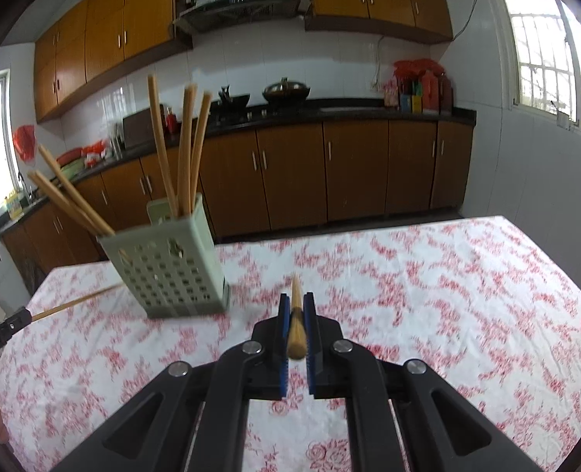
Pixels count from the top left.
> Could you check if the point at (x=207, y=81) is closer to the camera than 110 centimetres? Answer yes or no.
No.
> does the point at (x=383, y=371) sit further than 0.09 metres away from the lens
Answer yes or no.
No.
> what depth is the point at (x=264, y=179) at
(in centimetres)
Roughly 133.4 centimetres from the viewpoint.
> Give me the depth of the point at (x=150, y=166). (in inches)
I'd estimate 47.5 inches.
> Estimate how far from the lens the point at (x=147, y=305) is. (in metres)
It's roughly 0.263 metres from the lens.
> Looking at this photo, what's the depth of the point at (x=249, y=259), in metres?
Somewhere near 0.369 metres.
